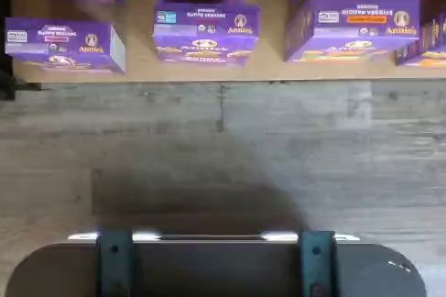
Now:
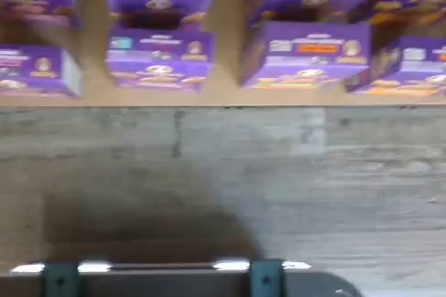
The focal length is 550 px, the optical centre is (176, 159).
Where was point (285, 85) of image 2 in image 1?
[331, 58]
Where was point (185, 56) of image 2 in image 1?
[230, 29]
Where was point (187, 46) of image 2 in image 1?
[232, 19]
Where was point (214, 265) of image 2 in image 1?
[263, 236]
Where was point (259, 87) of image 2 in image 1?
[304, 61]
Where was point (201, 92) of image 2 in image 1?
[245, 66]
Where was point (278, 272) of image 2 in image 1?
[329, 244]
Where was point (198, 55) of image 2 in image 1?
[243, 28]
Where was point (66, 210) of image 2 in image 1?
[113, 184]
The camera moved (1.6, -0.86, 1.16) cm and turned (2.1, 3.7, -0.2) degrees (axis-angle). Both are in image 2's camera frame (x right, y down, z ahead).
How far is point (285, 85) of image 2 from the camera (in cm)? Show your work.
In image 1: (331, 58)
Lens distortion: small
Corrected for the turn = (331, 58) rotated by (-2.1, -3.7, 0.2) degrees = (293, 81)
Parallax in x = 293 - 285 = 8 px, too small to triangulate
Estimated depth: about 87.9 cm
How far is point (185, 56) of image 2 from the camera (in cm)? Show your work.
In image 1: (230, 29)
Lens distortion: small
Corrected for the turn = (230, 29) rotated by (-2.1, -3.7, 0.2) degrees = (194, 51)
Parallax in x = 194 - 185 = 9 px, too small to triangulate
Estimated depth: about 72.3 cm
